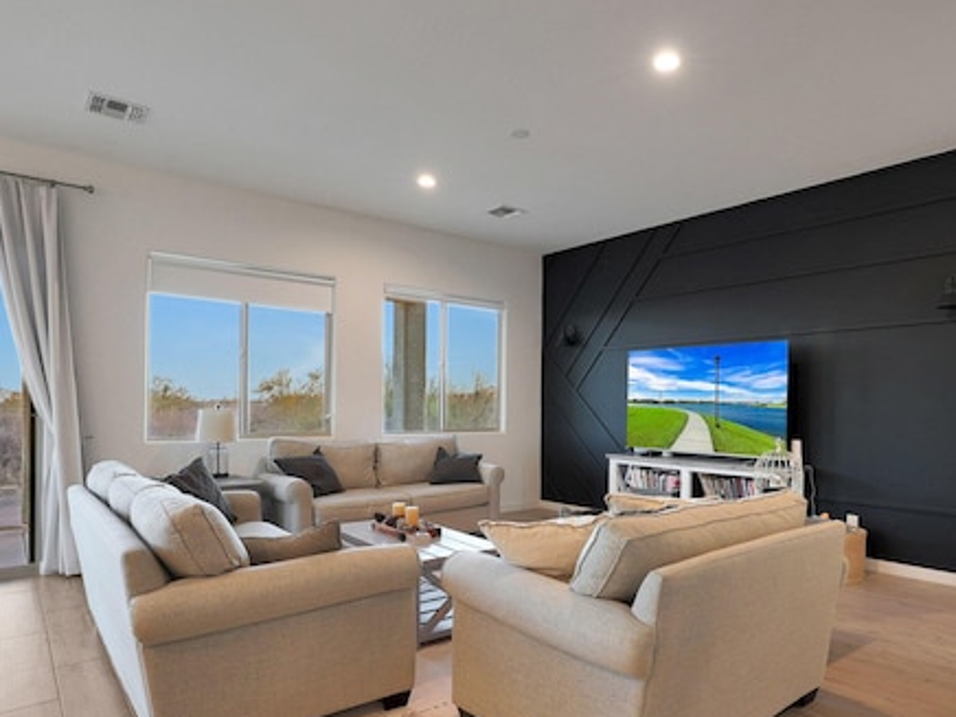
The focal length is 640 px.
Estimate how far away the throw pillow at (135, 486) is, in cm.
261.9
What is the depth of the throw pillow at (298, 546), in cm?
228.7
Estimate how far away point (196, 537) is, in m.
2.051
